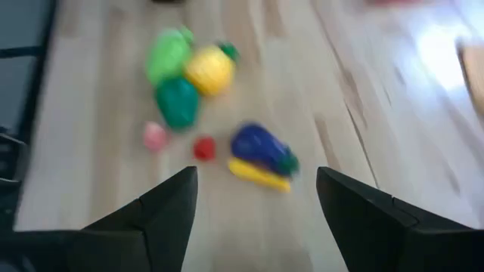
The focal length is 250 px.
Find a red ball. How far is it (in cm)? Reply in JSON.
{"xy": [204, 147], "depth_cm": 25.3}
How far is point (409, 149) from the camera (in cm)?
27.3
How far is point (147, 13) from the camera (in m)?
0.36
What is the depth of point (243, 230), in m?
0.24
